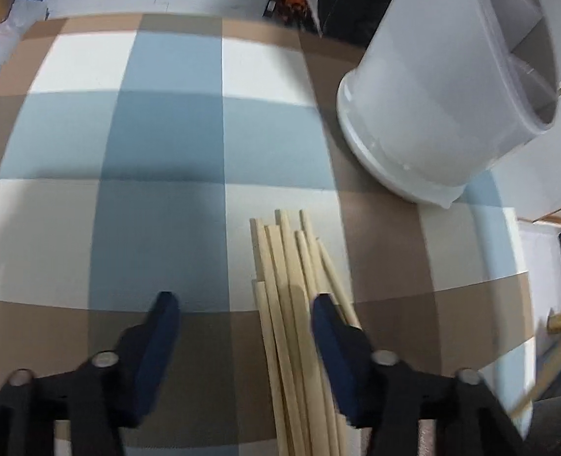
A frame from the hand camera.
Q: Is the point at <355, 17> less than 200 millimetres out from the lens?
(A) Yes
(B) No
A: B
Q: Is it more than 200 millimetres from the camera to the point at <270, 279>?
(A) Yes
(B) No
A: B
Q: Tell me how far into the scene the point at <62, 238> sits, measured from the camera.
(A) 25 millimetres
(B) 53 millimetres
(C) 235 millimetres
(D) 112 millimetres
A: D
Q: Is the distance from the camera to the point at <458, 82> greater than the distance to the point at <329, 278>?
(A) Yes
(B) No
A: B
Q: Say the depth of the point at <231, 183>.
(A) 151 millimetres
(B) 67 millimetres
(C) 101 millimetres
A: A
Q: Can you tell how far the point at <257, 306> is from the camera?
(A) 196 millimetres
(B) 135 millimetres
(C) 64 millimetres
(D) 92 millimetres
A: B
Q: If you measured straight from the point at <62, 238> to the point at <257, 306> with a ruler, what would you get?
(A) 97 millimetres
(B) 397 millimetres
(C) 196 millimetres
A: A
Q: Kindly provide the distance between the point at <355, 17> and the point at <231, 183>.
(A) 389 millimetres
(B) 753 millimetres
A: A
